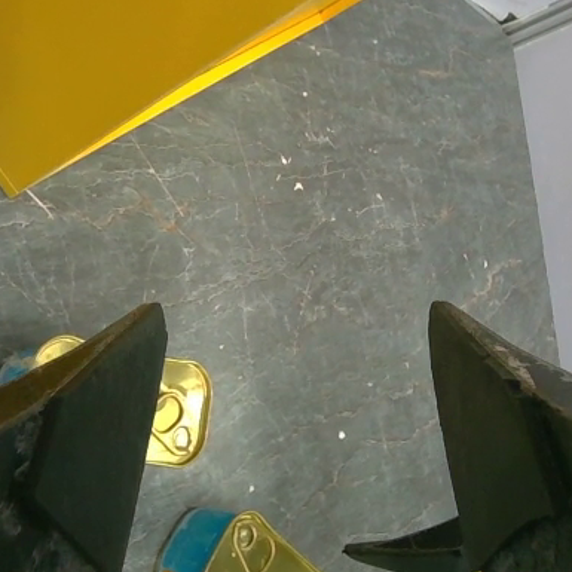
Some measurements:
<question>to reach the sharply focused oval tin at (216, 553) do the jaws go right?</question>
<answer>No</answer>
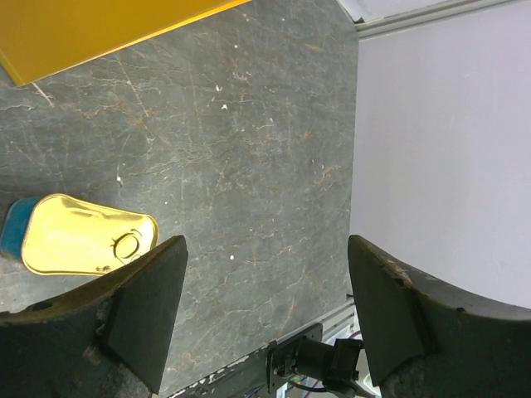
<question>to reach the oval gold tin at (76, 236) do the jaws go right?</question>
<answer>No</answer>
